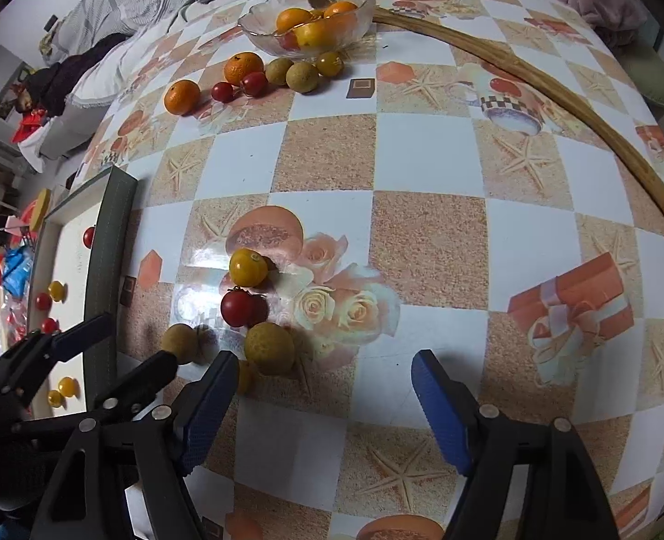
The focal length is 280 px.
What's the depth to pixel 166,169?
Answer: Maybe 21.4 cm.
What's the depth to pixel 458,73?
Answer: Maybe 16.7 cm.
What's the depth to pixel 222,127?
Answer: Maybe 20.7 cm.
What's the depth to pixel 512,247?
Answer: Maybe 13.3 cm.
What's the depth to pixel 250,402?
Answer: Maybe 14.8 cm.
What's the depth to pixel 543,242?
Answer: Maybe 12.9 cm.
